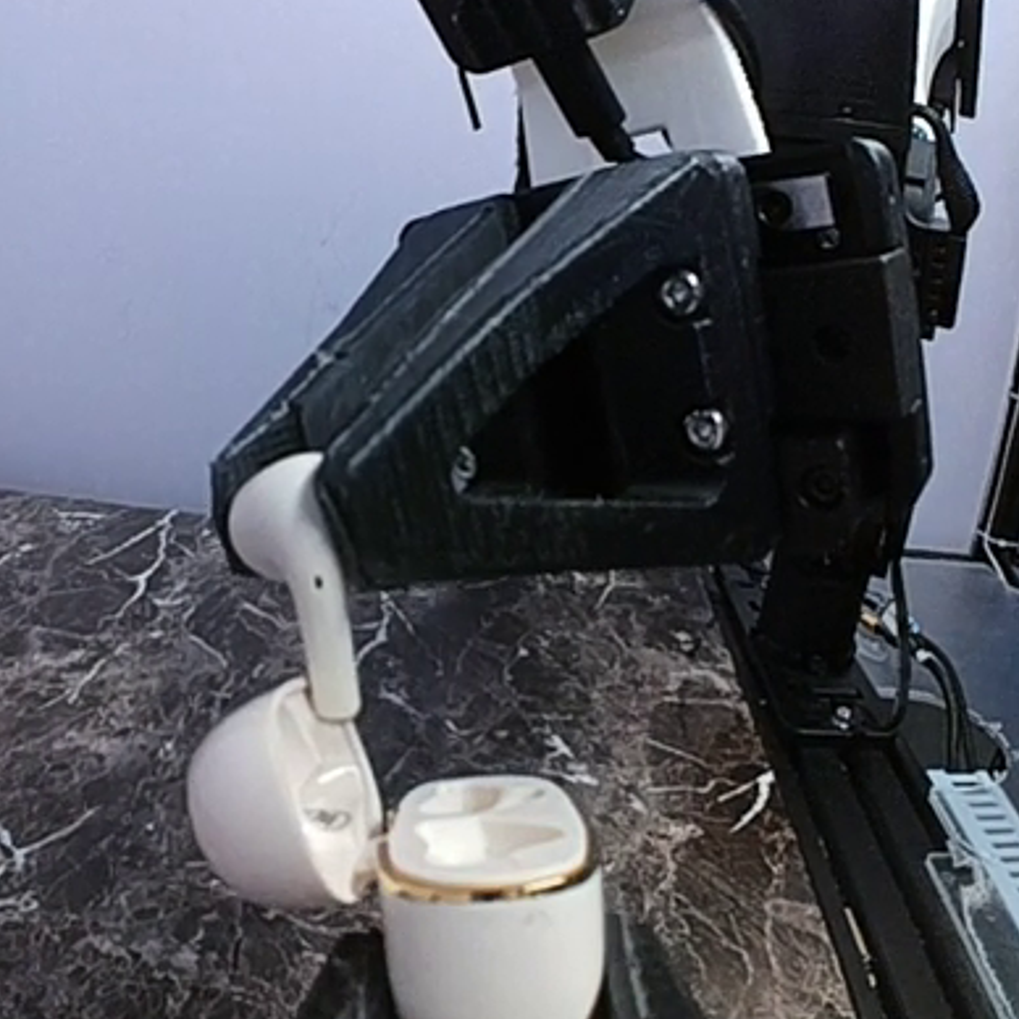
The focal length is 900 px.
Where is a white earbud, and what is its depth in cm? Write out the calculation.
Location: (279, 531)
Edges: (270, 465), (315, 713)
Size in the image = √((315 − 270)² + (713 − 465)²) = 252 px
Actual size ≈ 2.9 cm
Depth = focal length × actual size / size in the image = 900 × 2.9 / 252 = 10.4 cm
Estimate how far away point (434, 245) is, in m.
0.142
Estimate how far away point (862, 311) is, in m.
0.135
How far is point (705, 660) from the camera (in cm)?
53.5
